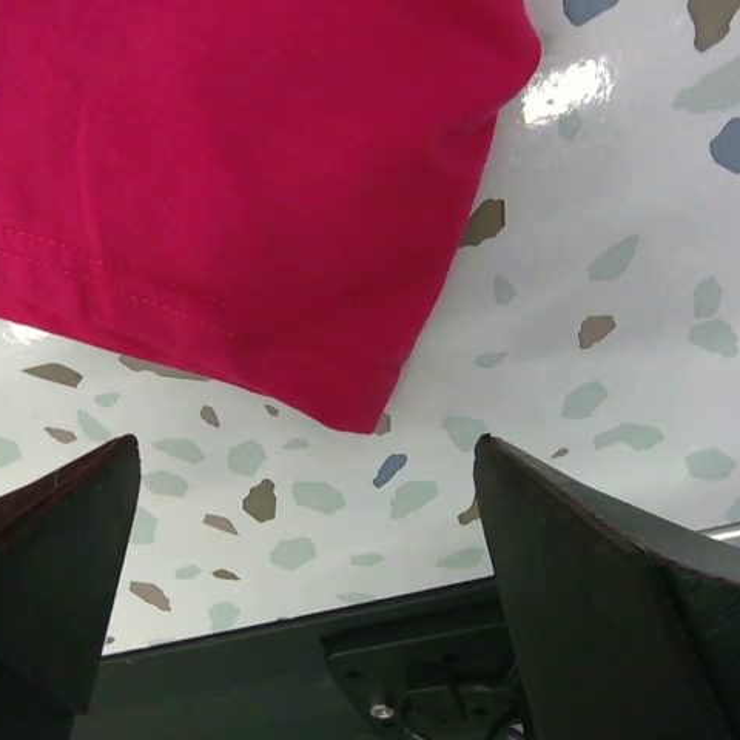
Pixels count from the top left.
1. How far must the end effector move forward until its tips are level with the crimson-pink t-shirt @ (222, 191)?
4.8 cm
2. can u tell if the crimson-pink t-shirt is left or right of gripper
Left
